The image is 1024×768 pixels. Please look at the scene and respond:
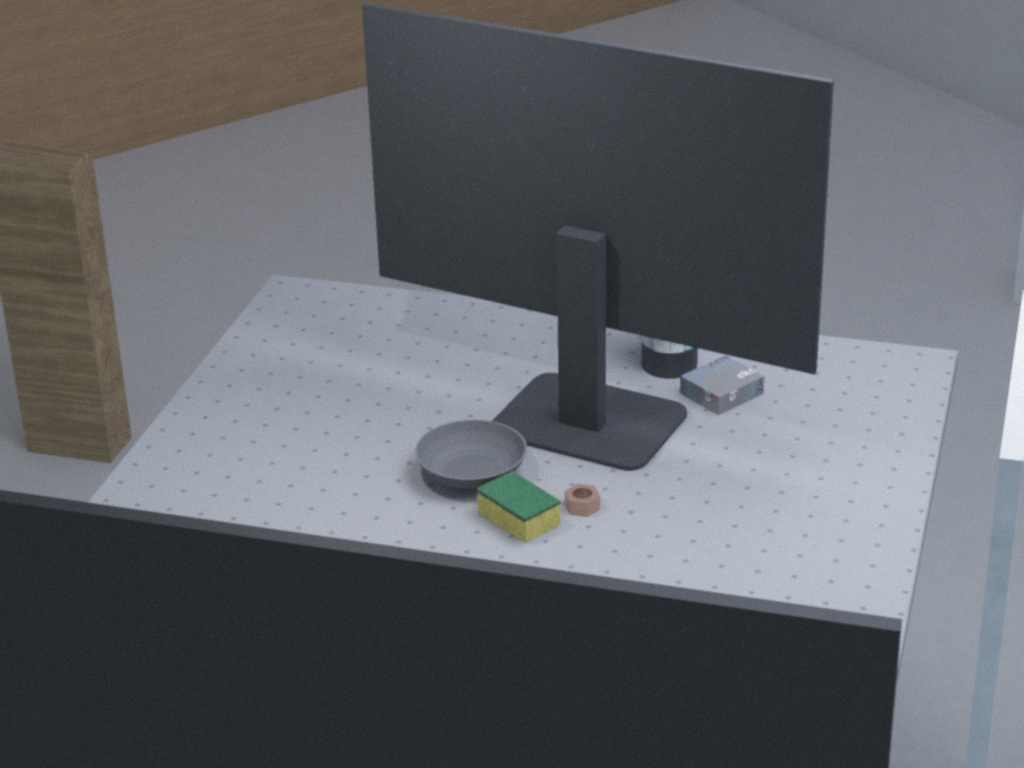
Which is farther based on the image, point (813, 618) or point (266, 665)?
point (266, 665)

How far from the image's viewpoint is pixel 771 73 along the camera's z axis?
2.297m

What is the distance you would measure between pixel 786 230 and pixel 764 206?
0.123 feet

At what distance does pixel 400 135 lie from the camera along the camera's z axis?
258.0 cm

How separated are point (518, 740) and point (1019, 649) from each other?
68.23 inches

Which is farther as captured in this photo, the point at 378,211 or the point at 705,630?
the point at 378,211

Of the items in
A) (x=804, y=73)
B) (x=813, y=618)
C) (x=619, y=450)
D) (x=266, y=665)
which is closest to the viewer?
(x=813, y=618)

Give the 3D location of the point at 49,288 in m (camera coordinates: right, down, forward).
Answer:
(-0.909, -0.188, 4.054)

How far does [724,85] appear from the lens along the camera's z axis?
7.649ft

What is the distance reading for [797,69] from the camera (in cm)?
598.8

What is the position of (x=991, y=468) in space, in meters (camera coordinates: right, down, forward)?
(0.963, 0.170, 4.144)

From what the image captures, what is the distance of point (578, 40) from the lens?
239.4 cm

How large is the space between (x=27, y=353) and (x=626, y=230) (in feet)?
6.584

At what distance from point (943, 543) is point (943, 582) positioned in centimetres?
12.7

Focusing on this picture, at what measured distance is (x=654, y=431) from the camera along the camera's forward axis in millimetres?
2618

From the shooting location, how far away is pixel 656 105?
2.385 meters

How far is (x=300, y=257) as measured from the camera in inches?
197.90
